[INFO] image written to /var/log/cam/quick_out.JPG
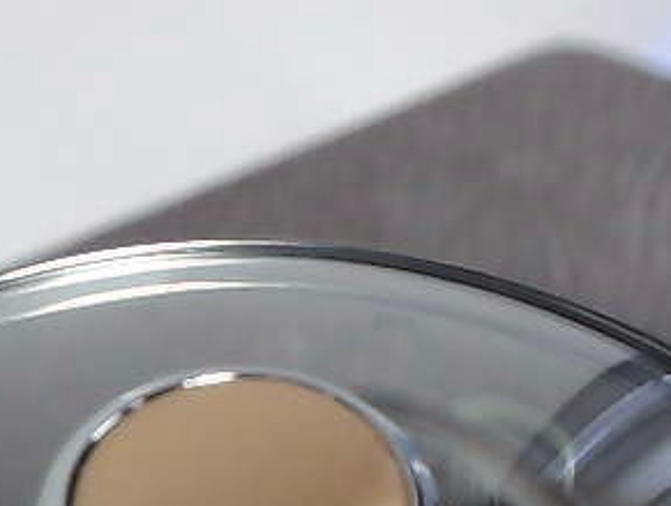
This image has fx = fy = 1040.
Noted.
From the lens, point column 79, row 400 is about 19.7 cm away.
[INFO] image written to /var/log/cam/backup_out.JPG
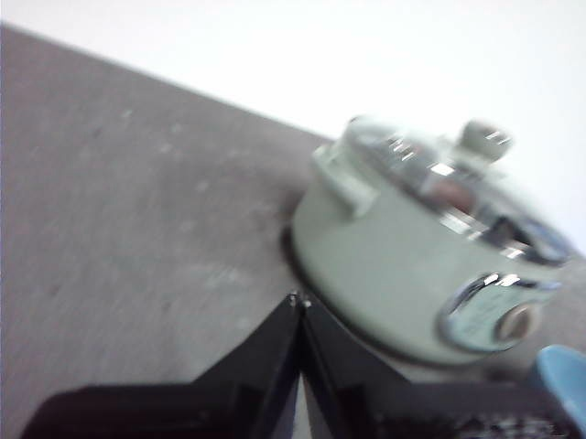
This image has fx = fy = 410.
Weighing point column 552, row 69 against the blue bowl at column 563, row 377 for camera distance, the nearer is the blue bowl at column 563, row 377.
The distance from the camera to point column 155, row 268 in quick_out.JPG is 21.8 cm.
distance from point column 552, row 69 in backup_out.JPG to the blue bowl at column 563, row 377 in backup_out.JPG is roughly 78.8 cm
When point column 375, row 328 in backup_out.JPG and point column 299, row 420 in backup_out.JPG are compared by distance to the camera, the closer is point column 299, row 420 in backup_out.JPG.
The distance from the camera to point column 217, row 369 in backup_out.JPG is 8.4 cm.
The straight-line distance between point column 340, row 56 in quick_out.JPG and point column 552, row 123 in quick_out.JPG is 20.4 cm.
